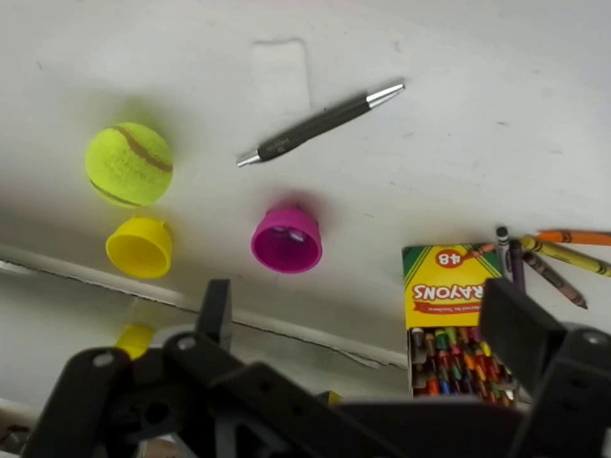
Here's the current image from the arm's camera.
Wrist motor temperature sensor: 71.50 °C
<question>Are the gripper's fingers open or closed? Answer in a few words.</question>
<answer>Wide open.</answer>
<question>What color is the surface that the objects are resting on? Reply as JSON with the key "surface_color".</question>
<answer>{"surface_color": "white"}</answer>
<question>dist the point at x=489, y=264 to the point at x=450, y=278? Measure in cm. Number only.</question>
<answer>3.3</answer>
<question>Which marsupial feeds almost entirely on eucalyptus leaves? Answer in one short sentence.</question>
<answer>The koala feeds almost entirely on eucalyptus leaves.</answer>
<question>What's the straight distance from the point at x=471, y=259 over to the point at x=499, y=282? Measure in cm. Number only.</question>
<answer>24.3</answer>
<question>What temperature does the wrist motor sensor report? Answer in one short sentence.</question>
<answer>The wrist motor sensor reports 71.50 °C.</answer>
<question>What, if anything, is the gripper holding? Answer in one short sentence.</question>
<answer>The gripper is not holding anything.</answer>
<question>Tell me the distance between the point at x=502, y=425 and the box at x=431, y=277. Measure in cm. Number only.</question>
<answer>29.7</answer>
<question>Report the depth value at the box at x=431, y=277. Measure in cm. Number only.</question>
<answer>38.2</answer>
